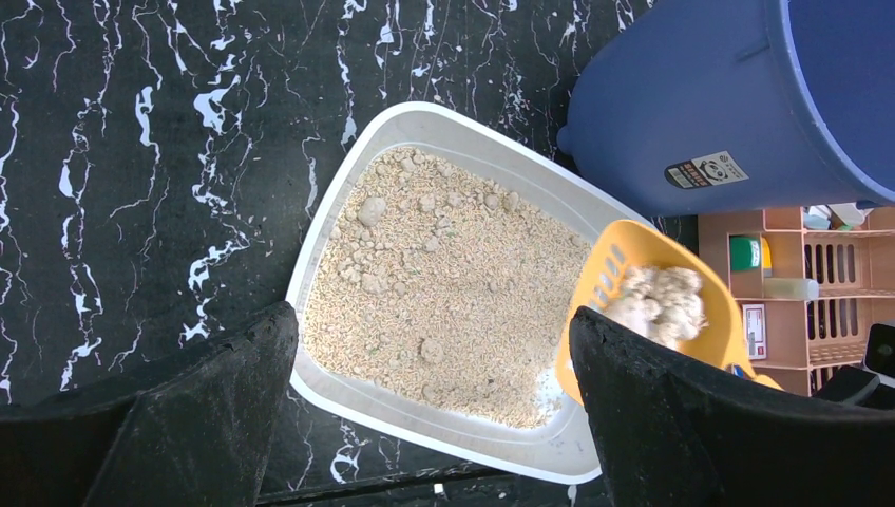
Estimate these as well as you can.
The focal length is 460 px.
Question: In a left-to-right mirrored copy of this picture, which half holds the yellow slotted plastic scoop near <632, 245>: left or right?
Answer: left

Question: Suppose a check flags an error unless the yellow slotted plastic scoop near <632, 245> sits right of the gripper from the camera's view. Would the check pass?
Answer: yes

